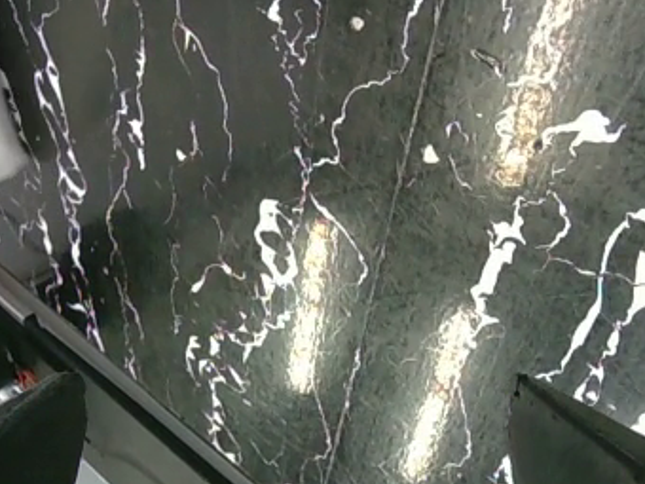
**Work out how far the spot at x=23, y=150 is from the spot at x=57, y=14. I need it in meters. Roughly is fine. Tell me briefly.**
I'd say 0.11 meters.

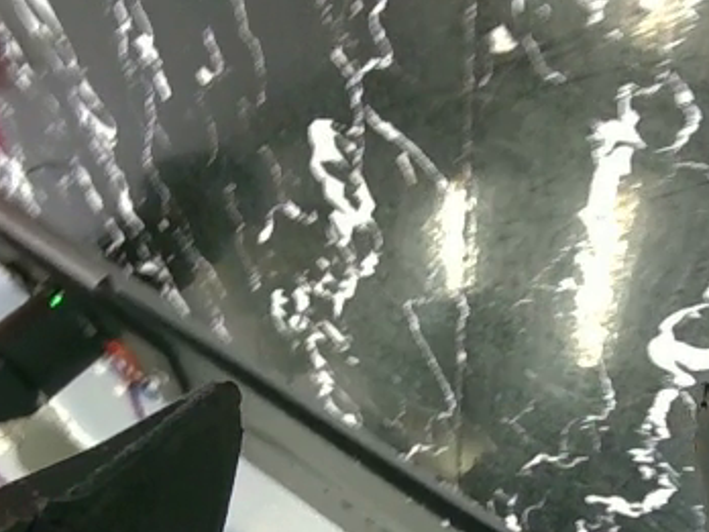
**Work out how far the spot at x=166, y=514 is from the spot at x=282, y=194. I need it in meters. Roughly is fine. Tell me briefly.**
I'd say 0.21 meters.

